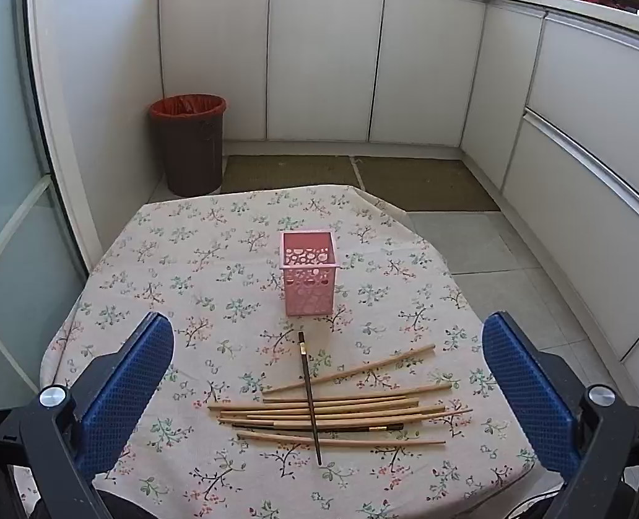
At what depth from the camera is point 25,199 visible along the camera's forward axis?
0.421m

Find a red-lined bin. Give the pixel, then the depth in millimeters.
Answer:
[189,141], 1115 millimeters

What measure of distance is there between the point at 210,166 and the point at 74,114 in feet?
1.917

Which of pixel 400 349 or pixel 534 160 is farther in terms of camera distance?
pixel 534 160

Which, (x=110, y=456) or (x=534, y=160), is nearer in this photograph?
(x=110, y=456)

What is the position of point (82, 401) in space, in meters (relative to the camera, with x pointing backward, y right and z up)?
(-0.074, -0.056, -0.035)

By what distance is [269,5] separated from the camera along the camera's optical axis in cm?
108.8

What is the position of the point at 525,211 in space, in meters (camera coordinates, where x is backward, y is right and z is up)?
(-1.077, 0.653, 0.137)

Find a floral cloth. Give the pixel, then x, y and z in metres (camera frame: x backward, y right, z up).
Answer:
(181,277), at (-0.601, -0.226, -0.033)

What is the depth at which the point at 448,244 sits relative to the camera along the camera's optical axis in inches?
44.75

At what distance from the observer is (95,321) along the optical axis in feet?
1.664

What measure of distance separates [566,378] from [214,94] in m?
1.447

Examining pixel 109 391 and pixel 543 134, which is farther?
pixel 543 134

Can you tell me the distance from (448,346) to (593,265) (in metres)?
0.570

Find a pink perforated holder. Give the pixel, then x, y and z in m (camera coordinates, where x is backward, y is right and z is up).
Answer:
(308, 271), at (-0.501, -0.014, -0.016)

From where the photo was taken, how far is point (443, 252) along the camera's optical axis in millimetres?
1100

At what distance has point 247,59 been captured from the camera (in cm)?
121.4

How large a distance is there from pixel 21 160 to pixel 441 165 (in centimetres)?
149.7

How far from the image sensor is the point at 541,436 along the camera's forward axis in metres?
0.076

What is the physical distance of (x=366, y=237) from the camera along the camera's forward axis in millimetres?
713

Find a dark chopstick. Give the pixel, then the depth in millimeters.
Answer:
(309, 394), 445 millimeters
